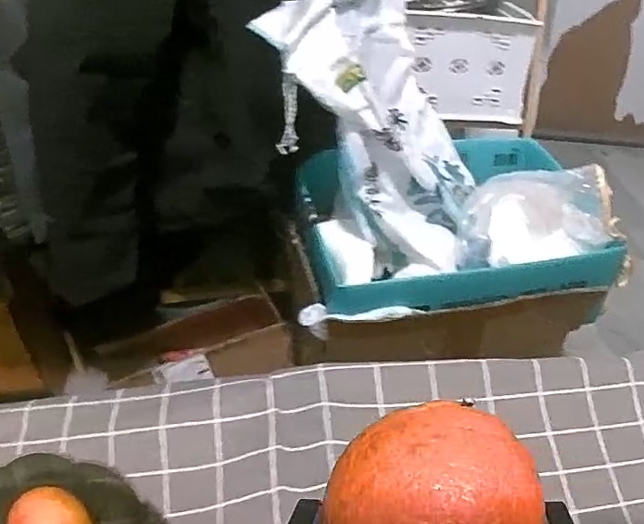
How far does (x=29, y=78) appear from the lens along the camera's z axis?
0.493 m

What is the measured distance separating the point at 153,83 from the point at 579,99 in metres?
1.516

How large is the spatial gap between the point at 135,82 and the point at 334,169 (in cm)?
29.6

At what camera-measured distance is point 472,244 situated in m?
0.610

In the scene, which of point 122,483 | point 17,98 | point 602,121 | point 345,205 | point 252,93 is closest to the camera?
point 122,483

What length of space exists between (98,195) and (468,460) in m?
0.547

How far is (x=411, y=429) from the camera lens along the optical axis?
10.0cm

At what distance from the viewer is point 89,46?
0.477 meters

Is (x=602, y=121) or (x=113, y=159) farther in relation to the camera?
(x=602, y=121)

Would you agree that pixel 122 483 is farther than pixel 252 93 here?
No

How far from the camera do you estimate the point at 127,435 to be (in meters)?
0.385

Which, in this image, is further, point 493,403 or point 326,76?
point 326,76

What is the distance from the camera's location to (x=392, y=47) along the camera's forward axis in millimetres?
639

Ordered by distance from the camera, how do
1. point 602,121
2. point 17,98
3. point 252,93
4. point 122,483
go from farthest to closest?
1. point 602,121
2. point 252,93
3. point 17,98
4. point 122,483

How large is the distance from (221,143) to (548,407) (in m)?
0.461

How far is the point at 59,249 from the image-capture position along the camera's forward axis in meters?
0.572

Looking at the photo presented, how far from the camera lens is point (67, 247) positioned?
571 mm

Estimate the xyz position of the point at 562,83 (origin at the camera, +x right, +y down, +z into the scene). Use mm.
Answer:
(723, -592, 1621)

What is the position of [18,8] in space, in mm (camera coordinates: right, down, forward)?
(-311, -263, 472)

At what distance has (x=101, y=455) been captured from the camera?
1.229 feet

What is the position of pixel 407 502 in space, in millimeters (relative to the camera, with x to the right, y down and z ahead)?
(14, 41, 91)

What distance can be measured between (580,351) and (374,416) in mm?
713

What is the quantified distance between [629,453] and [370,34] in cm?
50.5
